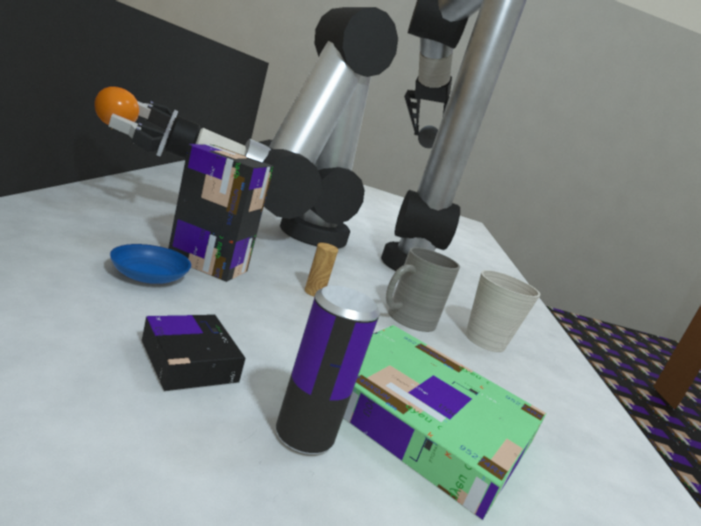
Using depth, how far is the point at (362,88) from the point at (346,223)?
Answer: Somewhere around 38.4 cm.
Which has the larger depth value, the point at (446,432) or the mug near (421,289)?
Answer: The mug near (421,289), it's more distant.
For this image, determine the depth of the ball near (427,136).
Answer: Roughly 119.9 cm from the viewpoint.
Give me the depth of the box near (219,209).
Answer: The camera is 64.0 cm from the box near (219,209).
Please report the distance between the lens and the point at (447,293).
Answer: Approximately 69.8 cm.
